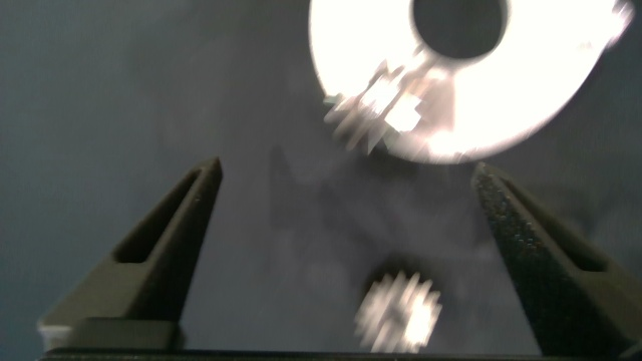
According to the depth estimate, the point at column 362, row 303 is 212mm from the camera.
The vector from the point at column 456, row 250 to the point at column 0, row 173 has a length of 313mm.
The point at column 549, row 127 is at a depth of 172mm.
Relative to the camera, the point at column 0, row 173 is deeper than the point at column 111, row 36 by 36mm.
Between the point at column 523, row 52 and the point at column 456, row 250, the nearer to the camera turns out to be the point at column 523, row 52.
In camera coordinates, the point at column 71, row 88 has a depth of 204mm.
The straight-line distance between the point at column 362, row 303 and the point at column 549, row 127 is 149mm.
